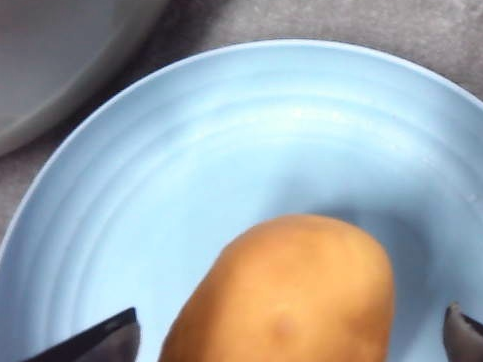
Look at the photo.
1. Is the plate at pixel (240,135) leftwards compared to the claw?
yes
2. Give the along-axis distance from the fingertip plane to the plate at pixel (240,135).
5.8 centimeters
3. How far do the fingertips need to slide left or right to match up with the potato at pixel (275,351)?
0.4 centimeters to the left
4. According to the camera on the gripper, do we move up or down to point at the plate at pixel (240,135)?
up
